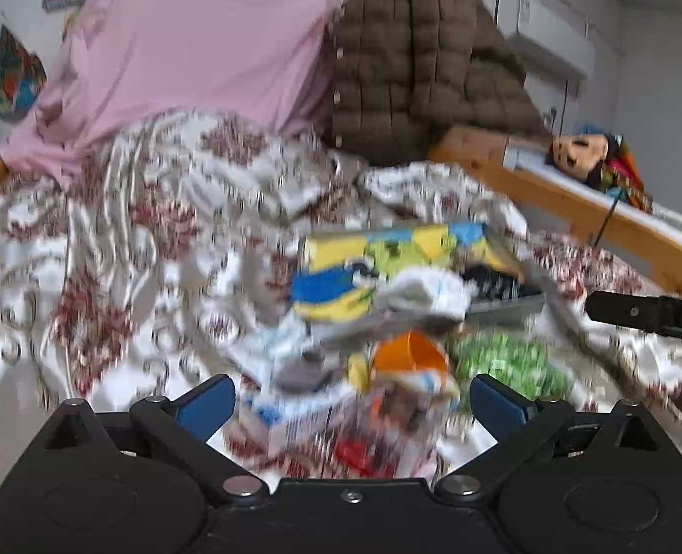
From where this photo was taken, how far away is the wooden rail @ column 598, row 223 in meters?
Around 0.589m
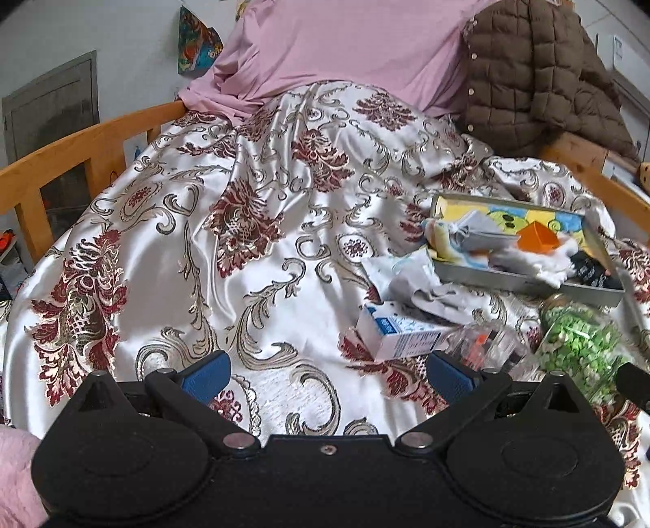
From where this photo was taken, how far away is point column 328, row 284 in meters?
Around 0.376m
